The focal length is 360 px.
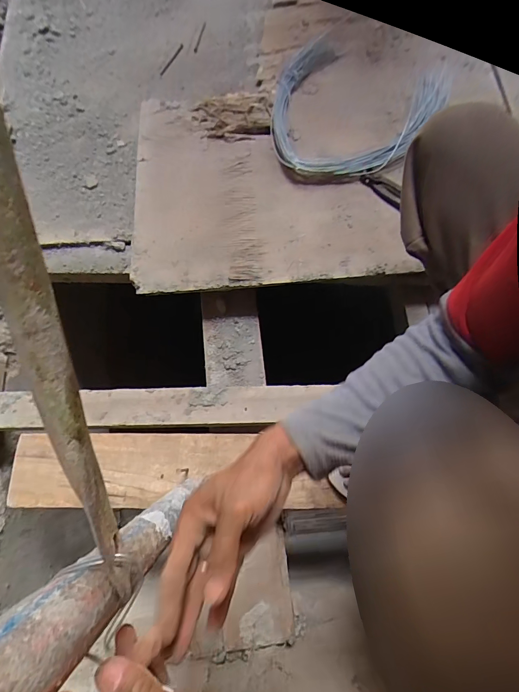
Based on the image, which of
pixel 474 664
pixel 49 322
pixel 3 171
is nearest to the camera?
pixel 3 171

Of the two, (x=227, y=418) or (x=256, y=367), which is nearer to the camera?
(x=227, y=418)

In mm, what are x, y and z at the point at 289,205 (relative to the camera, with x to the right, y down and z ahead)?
(61, -281, 727)

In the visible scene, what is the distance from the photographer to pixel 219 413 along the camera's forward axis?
0.621 meters

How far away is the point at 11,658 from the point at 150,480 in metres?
0.457

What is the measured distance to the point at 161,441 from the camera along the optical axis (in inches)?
23.79

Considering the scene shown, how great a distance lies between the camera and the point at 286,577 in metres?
0.596

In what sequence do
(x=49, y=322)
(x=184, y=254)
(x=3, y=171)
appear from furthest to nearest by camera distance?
(x=184, y=254), (x=49, y=322), (x=3, y=171)

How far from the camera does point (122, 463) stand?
589 mm

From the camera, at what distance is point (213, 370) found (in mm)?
694

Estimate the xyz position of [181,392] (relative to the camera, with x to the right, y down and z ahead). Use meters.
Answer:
(-0.136, 0.081, 0.635)

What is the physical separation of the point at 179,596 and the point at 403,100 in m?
0.972

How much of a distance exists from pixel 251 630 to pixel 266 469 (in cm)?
41.5

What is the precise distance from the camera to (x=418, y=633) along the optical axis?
0.802 ft

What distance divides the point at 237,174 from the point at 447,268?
0.469 meters

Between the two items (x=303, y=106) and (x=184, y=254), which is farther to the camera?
(x=303, y=106)

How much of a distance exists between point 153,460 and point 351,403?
37.5 centimetres

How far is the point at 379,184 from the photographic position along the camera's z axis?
73.8 cm

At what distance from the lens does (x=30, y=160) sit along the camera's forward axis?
79.4 centimetres

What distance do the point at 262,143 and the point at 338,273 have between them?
1.134 feet

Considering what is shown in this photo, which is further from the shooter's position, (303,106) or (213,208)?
(303,106)

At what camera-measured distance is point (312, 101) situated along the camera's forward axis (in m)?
0.814

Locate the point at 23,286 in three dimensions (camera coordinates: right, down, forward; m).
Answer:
(-0.096, -0.024, 0.148)
